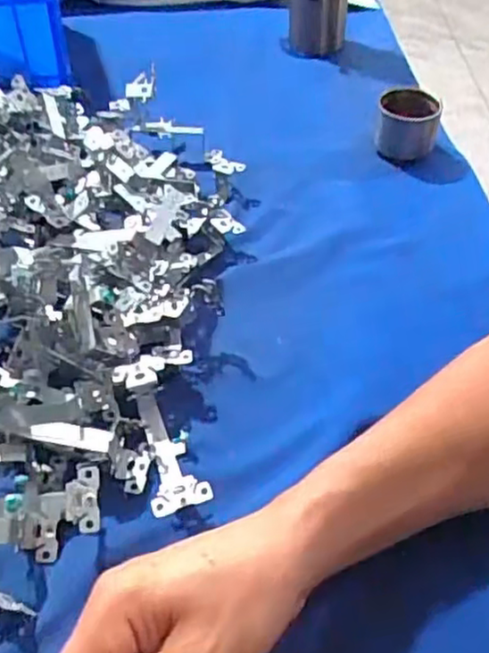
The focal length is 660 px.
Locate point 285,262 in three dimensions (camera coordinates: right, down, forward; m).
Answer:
(0.035, -0.053, 0.541)

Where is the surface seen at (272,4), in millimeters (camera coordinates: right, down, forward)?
(43, -479, 983)

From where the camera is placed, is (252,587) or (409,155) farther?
(409,155)

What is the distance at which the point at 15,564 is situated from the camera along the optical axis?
0.361 m

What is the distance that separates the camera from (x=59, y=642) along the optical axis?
0.335 metres

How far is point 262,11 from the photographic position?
0.931m

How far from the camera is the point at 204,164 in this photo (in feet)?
2.136

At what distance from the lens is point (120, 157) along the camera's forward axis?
0.547 metres

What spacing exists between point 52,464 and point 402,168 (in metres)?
0.434

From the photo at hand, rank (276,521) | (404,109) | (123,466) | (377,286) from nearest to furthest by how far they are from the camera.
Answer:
(276,521) < (123,466) < (377,286) < (404,109)

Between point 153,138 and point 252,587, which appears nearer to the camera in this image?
point 252,587

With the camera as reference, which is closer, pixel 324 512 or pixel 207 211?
pixel 324 512

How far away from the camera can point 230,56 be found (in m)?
0.874

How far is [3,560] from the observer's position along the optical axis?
0.363 m

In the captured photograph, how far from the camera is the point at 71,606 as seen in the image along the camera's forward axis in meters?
0.348

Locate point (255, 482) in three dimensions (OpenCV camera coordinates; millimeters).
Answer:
(7, 96, 399)

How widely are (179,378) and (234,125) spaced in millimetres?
503

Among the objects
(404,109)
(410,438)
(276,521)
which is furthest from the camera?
(404,109)

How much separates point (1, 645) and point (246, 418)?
0.616 ft

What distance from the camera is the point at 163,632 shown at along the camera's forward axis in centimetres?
27.0

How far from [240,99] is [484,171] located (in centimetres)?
125.4

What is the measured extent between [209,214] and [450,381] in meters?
0.265

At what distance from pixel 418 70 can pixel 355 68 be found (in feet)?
5.471
